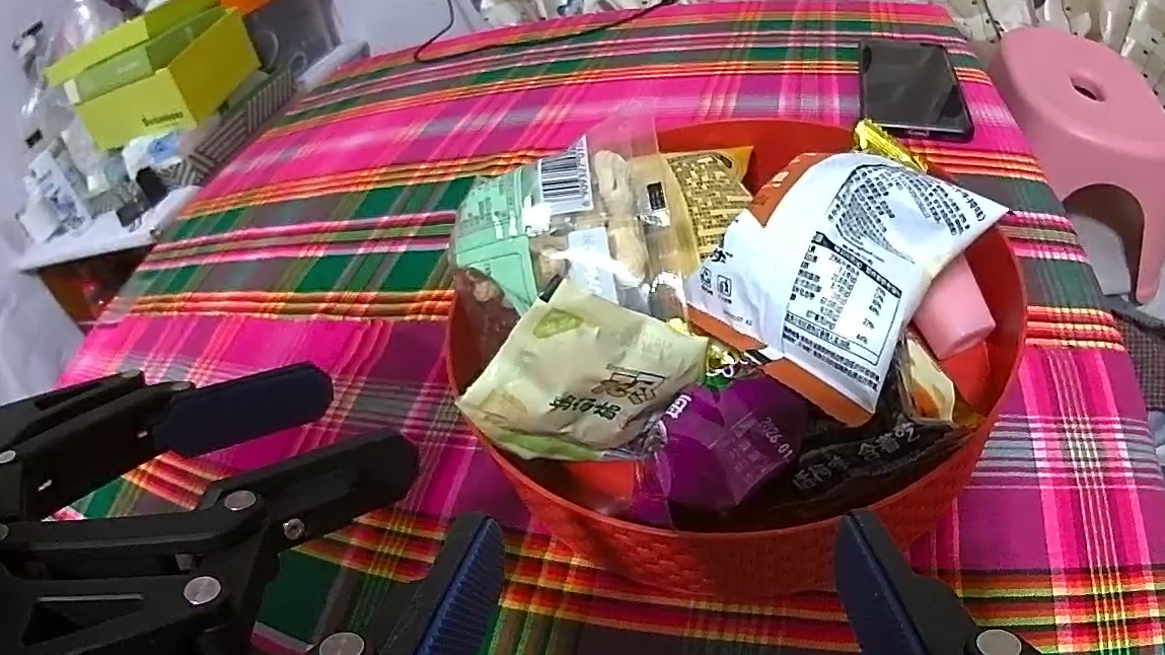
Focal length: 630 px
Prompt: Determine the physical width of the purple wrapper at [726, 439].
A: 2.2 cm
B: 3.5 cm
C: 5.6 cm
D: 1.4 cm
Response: B

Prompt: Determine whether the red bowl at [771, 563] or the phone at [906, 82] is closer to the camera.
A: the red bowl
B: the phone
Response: A

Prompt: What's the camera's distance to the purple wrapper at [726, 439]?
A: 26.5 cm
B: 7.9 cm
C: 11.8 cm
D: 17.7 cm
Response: D

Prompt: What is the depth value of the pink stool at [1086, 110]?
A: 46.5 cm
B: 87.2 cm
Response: A

